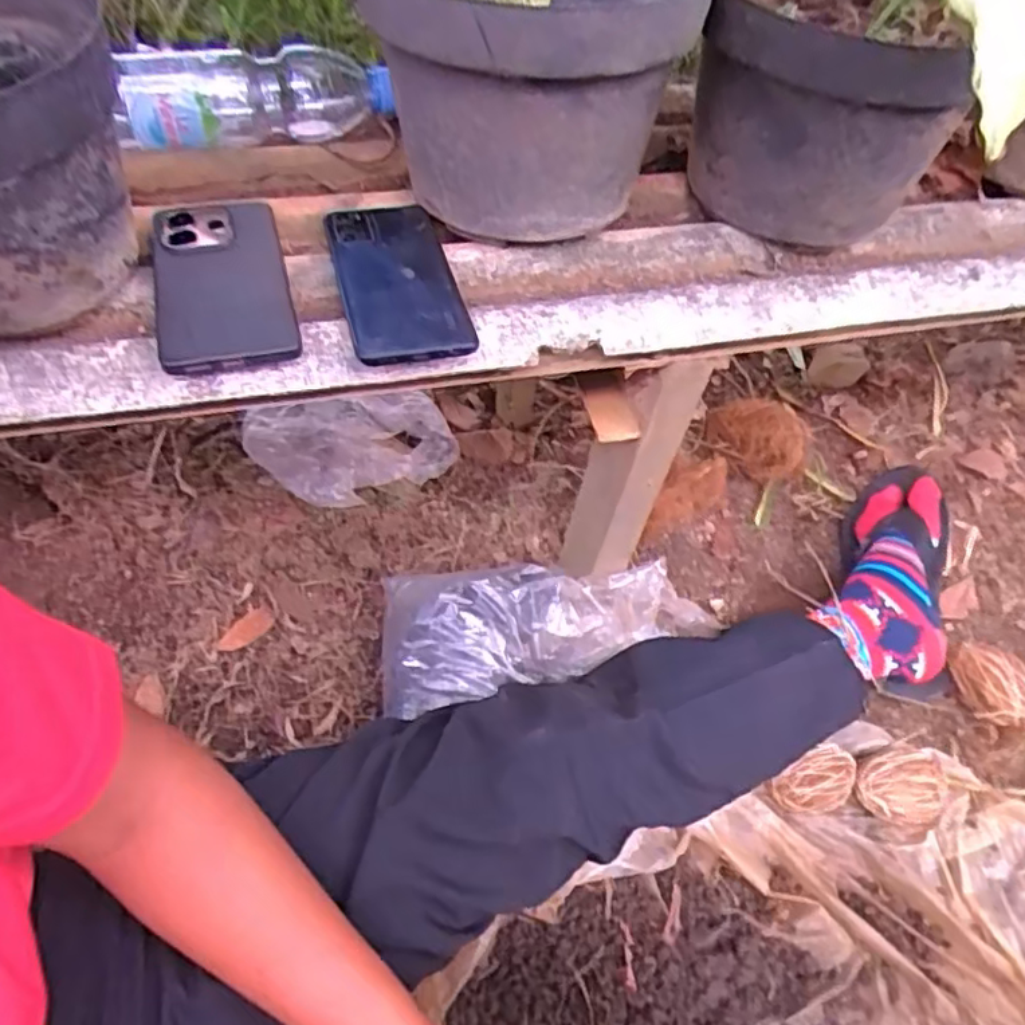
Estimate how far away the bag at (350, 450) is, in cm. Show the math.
Opposite edges: (252, 462), (455, 437)
Real span ≈ 25.9 cm
Span in pixels = √((455 - 252)² + (462 - 437)²) = 205 px
Focal length ≈ 760 px
Distance from the camera = focal length × real span / span in pixels = 760 × 25.9 / 205 = 96.0 cm
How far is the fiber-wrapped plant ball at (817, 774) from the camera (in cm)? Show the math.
Opposite edges: (781, 808), (852, 755)
Real span ≈ 8.6 cm
Span in pixels = √((852 - 781)² + (808 - 755)²) = 89 px
Distance from the camera = focal length × real span / span in pixels = 760 × 8.6 / 89 = 73.4 cm
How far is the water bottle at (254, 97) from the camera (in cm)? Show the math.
Opposite edges: (117, 100), (392, 93)
Real span ≈ 22.8 cm
Span in pixels = √((392 - 117)² + (100 - 93)²) = 275 px
Distance from the camera = focal length × real span / span in pixels = 760 × 22.8 / 275 = 63.0 cm
